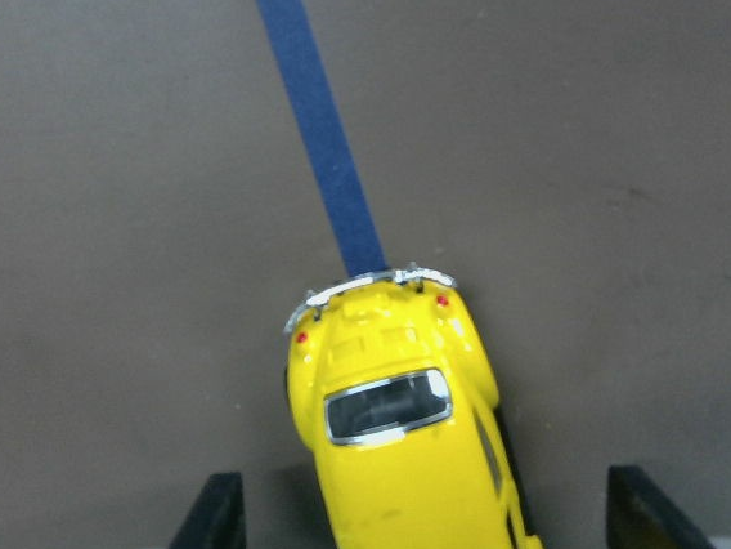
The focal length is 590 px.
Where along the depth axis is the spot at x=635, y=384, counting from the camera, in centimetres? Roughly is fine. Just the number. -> 15
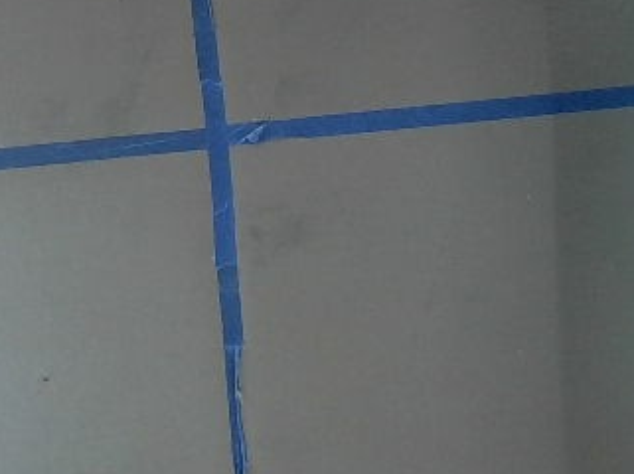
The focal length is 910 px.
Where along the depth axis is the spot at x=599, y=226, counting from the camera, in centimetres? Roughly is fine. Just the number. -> 46
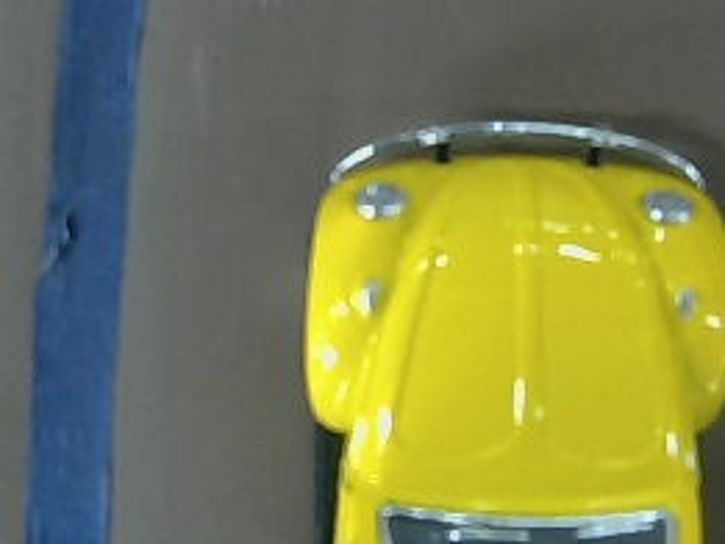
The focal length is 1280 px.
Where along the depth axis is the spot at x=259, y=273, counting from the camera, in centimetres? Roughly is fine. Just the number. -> 16
